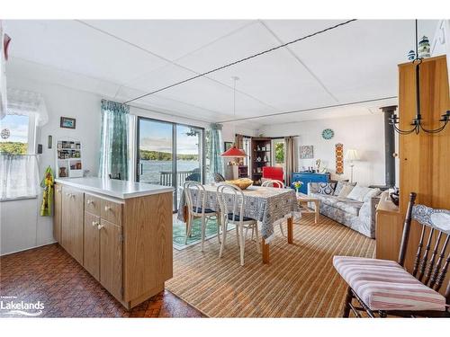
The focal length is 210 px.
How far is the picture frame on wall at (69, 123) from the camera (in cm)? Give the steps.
Edge pixels: (60, 122), (76, 122)
True size ≈ 24.4 cm
Size in the image = 76 − 60 = 16 px
Depth = focal length × true size / size in the image = 210 × 24.4 / 16 = 320.2 cm
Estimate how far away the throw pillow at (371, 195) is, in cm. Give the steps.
Edge pixels: (362, 200), (382, 191)
True size ≈ 39.5 cm
Size in the image = √((382 − 362)² + (200 − 191)²) = 22 px
Depth = focal length × true size / size in the image = 210 × 39.5 / 22 = 377.0 cm
